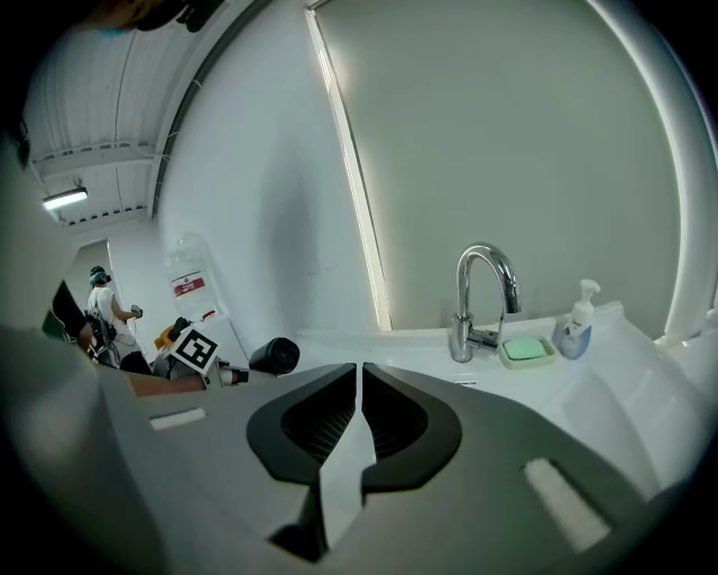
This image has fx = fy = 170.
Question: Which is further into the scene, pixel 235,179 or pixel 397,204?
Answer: Pixel 235,179 is more distant.

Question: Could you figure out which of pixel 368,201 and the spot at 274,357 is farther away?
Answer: Pixel 368,201, by depth.

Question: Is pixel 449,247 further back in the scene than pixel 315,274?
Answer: No.

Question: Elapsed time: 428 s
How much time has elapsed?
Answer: The elapsed time is 428 s.

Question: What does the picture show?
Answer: A gripper is in front of a white sink with a faucet, soap and a pump bottle, while a person stands in the background.

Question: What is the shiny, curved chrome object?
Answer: It is a faucet.

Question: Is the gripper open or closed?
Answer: Closed or nearly closed.

